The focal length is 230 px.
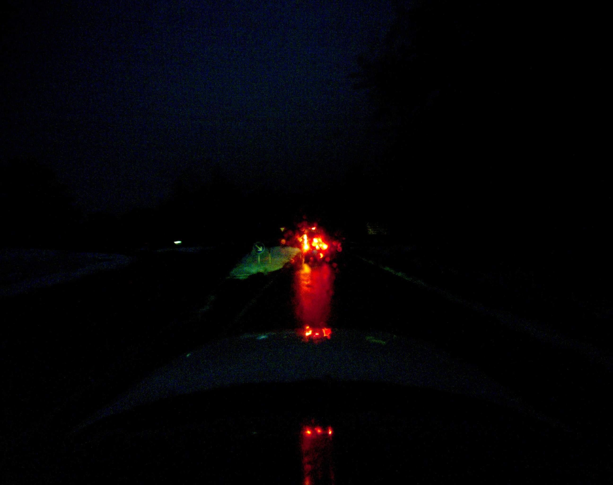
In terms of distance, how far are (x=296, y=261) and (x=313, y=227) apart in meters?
13.0

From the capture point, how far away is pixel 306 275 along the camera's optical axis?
32.1 feet

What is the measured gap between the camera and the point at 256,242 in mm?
11932

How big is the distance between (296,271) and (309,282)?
8.62ft

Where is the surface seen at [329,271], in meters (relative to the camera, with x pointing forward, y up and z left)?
(10.87, -1.40, -0.87)

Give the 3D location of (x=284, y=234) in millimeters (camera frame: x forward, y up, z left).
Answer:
(33361, 974, 3810)

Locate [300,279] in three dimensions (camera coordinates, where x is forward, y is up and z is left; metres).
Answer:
(8.81, -1.44, 0.38)

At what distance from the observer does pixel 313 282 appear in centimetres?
806

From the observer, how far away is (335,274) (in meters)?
10.0

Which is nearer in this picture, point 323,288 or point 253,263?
point 323,288

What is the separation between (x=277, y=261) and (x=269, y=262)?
62cm

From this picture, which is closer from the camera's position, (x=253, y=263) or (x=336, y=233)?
(x=253, y=263)

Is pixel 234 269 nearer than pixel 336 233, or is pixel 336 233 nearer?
pixel 234 269

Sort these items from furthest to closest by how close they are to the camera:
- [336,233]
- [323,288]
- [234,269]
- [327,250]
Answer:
1. [336,233]
2. [327,250]
3. [234,269]
4. [323,288]

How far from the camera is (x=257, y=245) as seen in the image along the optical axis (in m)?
11.9

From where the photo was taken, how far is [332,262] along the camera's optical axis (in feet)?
51.1

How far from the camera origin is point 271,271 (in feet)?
37.4

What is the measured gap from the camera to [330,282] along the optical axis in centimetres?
817

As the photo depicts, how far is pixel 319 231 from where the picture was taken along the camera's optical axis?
28.4 meters

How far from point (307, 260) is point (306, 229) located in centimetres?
1277

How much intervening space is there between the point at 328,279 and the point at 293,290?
209cm

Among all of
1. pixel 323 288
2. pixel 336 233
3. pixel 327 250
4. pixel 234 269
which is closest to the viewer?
pixel 323 288

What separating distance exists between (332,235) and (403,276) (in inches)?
2403
